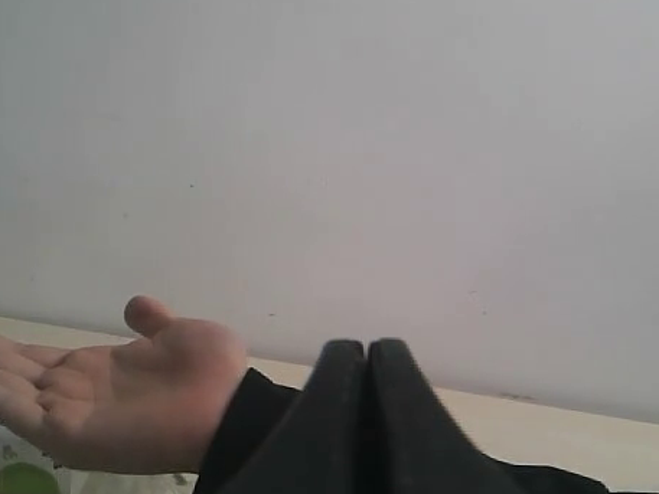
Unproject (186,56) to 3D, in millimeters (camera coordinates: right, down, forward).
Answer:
(-134, -179, 666)

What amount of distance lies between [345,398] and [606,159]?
638 millimetres

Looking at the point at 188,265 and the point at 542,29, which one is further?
the point at 188,265

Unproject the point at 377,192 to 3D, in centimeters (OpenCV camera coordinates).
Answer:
(4.7, -5.4, 69.3)

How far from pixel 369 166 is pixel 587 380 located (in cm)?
32.0

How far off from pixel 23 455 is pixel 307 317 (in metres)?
0.320

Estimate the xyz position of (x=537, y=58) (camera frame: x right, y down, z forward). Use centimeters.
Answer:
(19.3, -17.5, 64.3)

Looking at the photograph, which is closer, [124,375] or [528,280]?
[124,375]

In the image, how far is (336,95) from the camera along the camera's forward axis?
66.7 cm

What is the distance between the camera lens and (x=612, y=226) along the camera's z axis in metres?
0.688

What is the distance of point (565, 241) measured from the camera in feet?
2.283

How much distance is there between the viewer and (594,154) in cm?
66.8

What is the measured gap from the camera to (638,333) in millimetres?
721

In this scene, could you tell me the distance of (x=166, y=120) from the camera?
0.686 metres

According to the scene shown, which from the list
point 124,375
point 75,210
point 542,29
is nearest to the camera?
point 124,375

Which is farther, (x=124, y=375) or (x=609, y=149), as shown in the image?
(x=609, y=149)

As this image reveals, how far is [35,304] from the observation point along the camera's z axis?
2.479 ft

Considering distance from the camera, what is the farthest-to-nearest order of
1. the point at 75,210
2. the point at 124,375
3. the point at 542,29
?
the point at 75,210 → the point at 542,29 → the point at 124,375

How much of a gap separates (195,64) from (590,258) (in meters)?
0.429

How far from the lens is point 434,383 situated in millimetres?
753

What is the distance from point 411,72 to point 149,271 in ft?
1.084

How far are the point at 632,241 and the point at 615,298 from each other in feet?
0.203

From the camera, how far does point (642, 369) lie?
73.3cm
